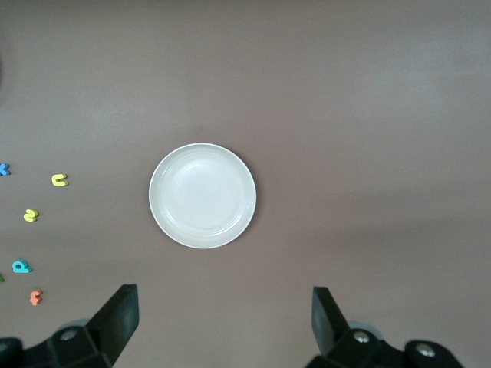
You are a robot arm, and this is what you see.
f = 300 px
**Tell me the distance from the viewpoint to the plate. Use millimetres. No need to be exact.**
About 567 mm

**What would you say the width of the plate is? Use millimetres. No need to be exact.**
About 199 mm

